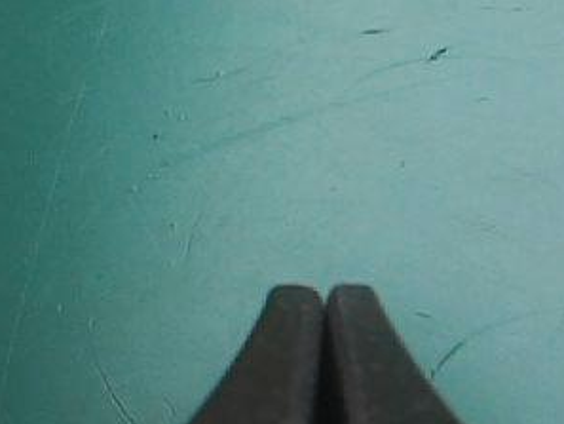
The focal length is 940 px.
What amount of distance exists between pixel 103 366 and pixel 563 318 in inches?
4.53

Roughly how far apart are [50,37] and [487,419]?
151 millimetres

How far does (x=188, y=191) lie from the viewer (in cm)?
24.8

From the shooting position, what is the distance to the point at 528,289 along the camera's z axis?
238 mm

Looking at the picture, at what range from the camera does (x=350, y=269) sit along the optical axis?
242 millimetres

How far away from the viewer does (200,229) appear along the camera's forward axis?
246mm

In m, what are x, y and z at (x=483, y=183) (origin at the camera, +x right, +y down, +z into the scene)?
(0.052, -0.007, 0.243)

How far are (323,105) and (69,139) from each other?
6.8 centimetres

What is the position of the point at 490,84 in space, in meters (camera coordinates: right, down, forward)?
(0.056, -0.034, 0.247)

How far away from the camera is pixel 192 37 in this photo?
25.4 cm

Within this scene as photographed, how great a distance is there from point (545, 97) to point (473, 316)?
2.39 inches

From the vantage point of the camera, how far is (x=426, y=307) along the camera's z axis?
23.9 centimetres

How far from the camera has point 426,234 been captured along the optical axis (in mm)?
242

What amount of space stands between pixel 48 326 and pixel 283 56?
92 millimetres

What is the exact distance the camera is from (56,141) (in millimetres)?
252

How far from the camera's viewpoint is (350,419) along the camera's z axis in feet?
0.29

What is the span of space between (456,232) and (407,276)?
0.056 ft

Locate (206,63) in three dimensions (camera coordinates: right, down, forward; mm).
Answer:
(-21, -40, 253)
